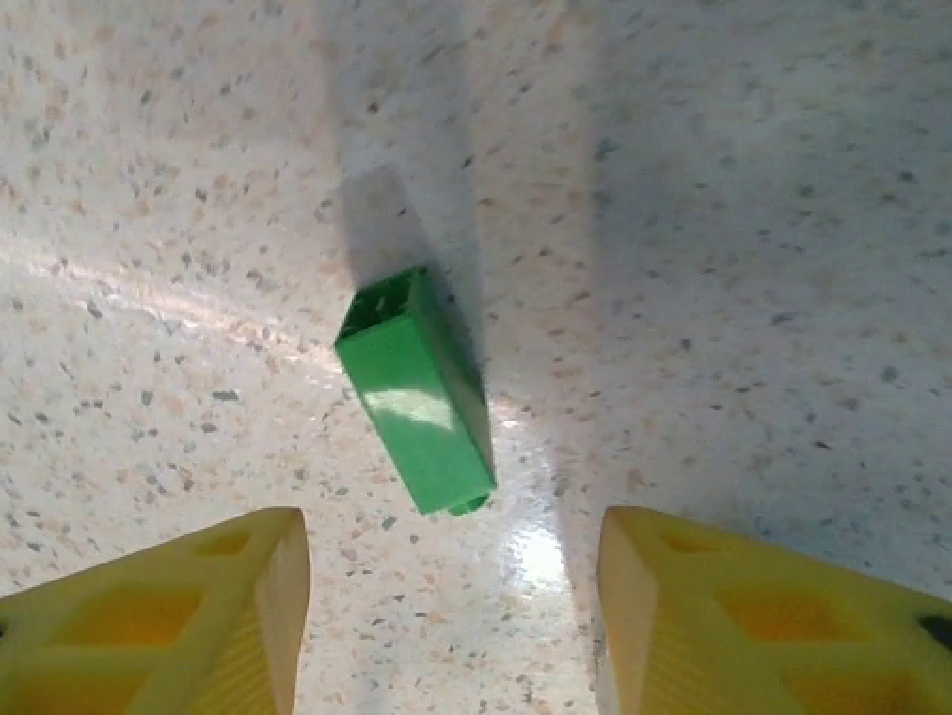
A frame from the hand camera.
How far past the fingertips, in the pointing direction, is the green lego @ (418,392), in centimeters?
Approx. 4.1 cm

